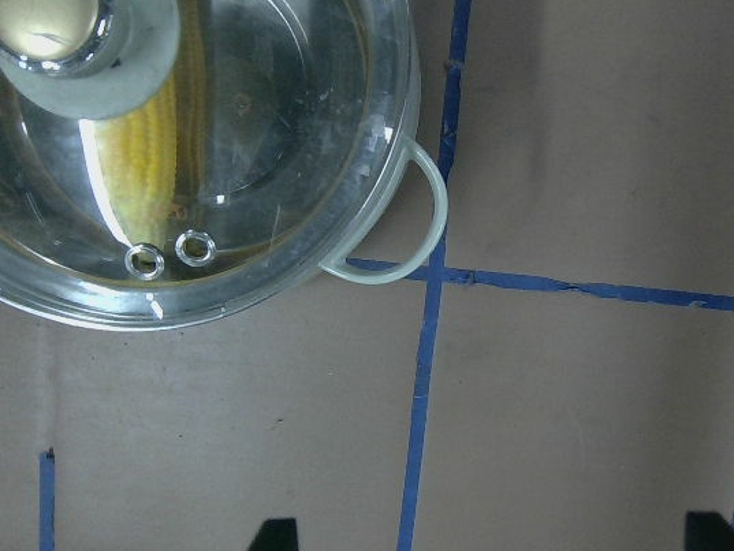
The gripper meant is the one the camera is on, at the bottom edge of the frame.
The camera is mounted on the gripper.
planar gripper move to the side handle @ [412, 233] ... 3 cm to the left and 7 cm up
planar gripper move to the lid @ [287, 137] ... 10 cm to the left and 13 cm up
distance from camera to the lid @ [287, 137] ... 36 cm
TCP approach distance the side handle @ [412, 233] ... 26 cm
